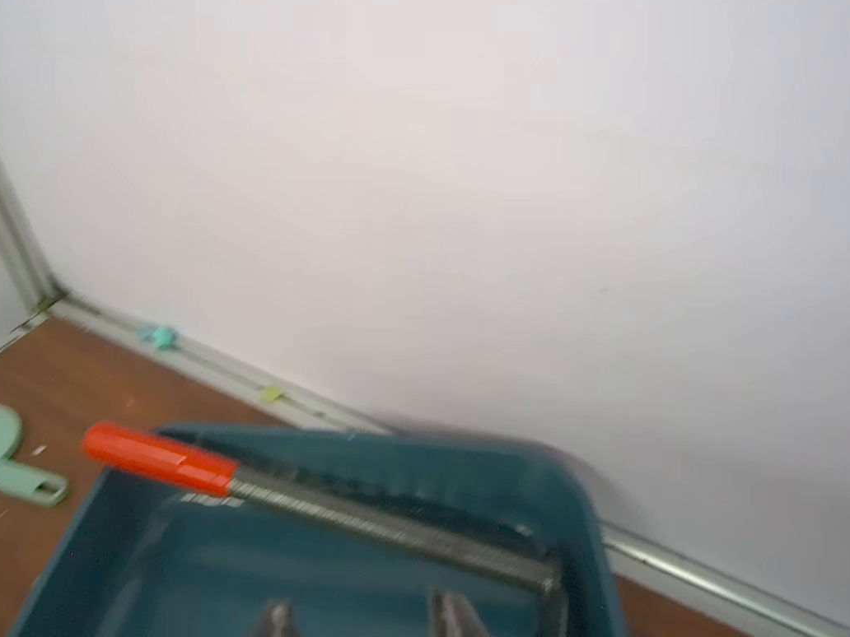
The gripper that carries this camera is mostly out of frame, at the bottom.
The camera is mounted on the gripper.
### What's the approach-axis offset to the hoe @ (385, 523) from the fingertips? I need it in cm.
22.3 centimeters.

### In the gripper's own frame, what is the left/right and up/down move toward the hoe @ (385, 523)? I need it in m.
0.025 meters to the right, 0.203 meters down.

